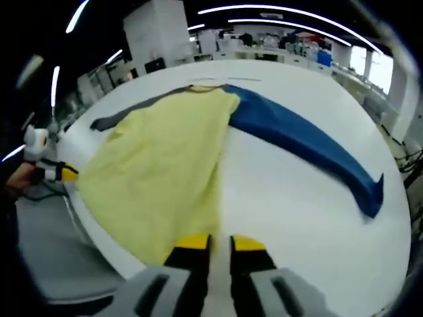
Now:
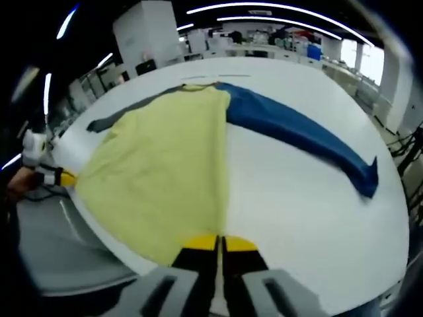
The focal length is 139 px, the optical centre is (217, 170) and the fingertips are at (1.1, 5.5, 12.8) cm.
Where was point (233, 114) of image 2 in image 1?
[238, 118]
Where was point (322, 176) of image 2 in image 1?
[324, 190]
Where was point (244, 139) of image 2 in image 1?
[246, 145]
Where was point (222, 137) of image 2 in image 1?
[224, 140]
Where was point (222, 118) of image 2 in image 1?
[226, 122]
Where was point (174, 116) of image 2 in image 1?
[180, 119]
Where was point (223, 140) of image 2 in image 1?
[225, 144]
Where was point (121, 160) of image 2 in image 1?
[123, 160]
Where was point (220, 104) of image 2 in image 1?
[225, 107]
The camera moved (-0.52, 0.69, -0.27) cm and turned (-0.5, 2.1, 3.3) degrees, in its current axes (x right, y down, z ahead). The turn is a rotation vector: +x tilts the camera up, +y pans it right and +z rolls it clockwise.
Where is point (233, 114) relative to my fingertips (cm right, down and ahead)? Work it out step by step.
Same point in image 1: (238, 118)
Lens distortion: small
Without the rotation = (238, 118) rotated by (0.5, -2.1, -3.3) degrees = (230, 116)
Shift in x = 230 - 233 = -3 px, too small to triangulate
Depth by eye ≈ 23.4 cm
Right of the camera ≈ 2.9 cm
Down from the camera ≈ -10.2 cm
From the fingertips = (right, down, depth) - fingertips = (2.9, -10.2, 23.4) - (1.1, 5.5, 12.8) = (1.8, -15.7, 10.6) cm
Between the fingers? no
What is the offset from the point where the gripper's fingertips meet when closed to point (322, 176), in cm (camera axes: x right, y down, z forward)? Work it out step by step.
Same point in image 1: (324, 190)
Lens distortion: too large to triangulate
Depth by eye ≈ 14.4 cm
Right of the camera ≈ 13.7 cm
Down from the camera ≈ 0.7 cm
From the fingertips = (right, down, depth) - fingertips = (13.7, 0.7, 14.4) - (1.1, 5.5, 12.8) = (12.6, -4.8, 1.6) cm
Between the fingers? no
